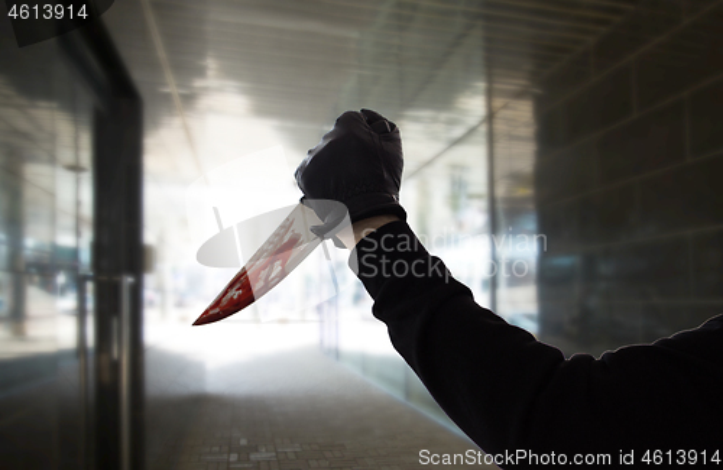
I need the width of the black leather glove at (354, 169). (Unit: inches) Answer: The black leather glove at (354, 169): about 4.7 in.
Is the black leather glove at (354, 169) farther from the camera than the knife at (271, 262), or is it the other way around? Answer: The knife is more distant.
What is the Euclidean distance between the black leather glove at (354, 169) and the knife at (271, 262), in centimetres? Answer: Best guess: 15.7 cm.
